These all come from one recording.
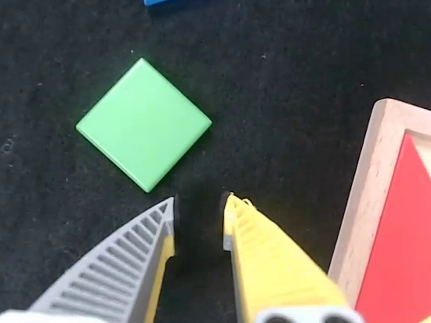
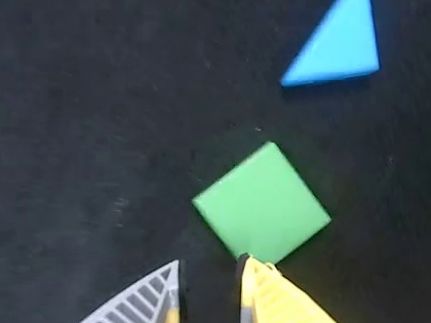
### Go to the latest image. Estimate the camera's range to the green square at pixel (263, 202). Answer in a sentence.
The distance from the camera to the green square at pixel (263, 202) comes out to 15.3 cm.

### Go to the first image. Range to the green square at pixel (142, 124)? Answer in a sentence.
The distance from the camera to the green square at pixel (142, 124) is 12.7 cm.

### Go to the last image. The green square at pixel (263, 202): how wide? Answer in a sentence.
The green square at pixel (263, 202) has a width of 3.5 cm.

